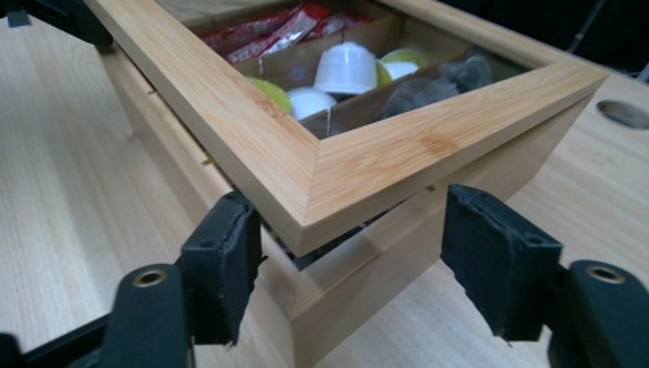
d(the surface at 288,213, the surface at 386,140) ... 1.6 in
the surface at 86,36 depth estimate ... 7.7 in
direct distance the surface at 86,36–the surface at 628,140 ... 16.8 in
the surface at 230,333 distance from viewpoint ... 2.7 in
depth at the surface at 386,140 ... 3.9 in
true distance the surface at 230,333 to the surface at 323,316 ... 2.4 in
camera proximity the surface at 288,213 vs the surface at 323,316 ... the surface at 288,213
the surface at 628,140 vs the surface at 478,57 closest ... the surface at 478,57
